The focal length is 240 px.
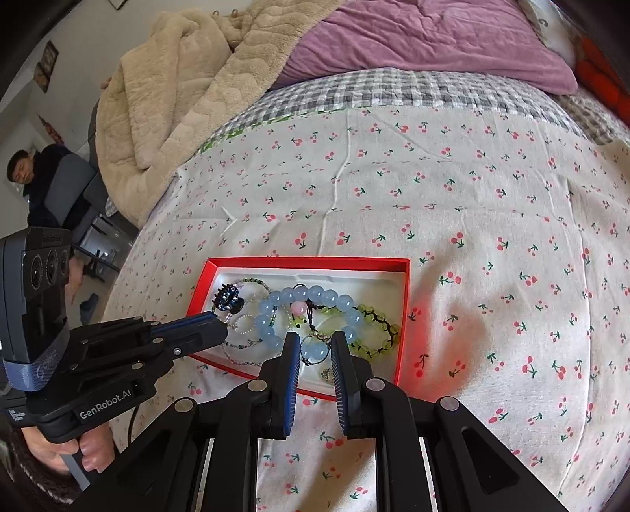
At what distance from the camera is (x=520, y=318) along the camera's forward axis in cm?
13.1

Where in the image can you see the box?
(402, 314)

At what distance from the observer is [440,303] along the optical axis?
173mm

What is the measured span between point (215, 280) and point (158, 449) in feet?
0.599

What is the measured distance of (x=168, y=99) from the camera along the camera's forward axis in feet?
1.537

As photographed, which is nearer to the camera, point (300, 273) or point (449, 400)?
point (449, 400)

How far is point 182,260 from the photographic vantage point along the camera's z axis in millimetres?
314

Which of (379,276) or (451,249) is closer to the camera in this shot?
(379,276)

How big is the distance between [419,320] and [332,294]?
75 millimetres

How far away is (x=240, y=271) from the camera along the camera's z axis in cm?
21.0

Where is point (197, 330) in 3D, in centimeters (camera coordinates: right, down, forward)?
(-7.6, 3.4, 14.0)

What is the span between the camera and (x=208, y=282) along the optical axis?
213 mm

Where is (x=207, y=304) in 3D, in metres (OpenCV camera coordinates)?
(-0.100, 0.025, 0.206)

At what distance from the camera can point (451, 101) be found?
24.1cm

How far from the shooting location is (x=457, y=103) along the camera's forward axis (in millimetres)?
236

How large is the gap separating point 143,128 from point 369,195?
0.701 meters

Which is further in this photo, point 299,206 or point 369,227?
point 299,206

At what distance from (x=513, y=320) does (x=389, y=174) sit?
18.9 centimetres
